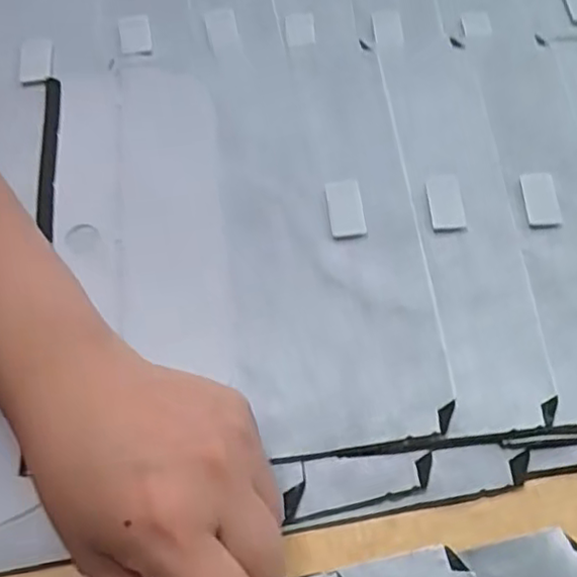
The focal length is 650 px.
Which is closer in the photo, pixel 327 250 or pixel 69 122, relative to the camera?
pixel 327 250

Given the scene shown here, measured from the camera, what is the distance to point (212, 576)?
0.216 metres

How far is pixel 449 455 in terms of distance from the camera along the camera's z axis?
0.294 metres

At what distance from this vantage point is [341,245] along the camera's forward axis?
0.340m

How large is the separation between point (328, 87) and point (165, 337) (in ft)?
0.585

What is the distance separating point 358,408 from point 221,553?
0.105 m

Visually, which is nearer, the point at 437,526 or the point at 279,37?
the point at 437,526

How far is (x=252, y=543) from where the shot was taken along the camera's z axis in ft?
0.758

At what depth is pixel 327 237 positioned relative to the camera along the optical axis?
0.342m

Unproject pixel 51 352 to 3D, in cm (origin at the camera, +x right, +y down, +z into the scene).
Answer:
(-8.9, 2.4, 25.3)

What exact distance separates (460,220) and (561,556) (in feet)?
0.562

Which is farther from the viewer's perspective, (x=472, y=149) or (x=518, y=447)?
(x=472, y=149)

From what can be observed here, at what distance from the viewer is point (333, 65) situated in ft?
1.322

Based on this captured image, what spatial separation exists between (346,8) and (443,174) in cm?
16.1

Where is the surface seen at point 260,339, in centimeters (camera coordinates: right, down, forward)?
(-1.4, 2.5, 32.6)

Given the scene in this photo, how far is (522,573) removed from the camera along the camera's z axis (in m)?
0.267

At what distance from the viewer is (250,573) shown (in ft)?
0.745

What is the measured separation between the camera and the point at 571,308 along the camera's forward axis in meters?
0.318

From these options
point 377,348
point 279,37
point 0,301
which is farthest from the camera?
point 279,37

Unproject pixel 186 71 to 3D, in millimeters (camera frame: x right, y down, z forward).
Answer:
(-61, -131, 399)

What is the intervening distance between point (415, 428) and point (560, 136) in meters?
0.199

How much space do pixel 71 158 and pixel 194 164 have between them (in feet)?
0.225

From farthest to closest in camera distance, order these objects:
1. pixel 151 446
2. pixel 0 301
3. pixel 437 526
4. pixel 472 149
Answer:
pixel 472 149 → pixel 437 526 → pixel 0 301 → pixel 151 446
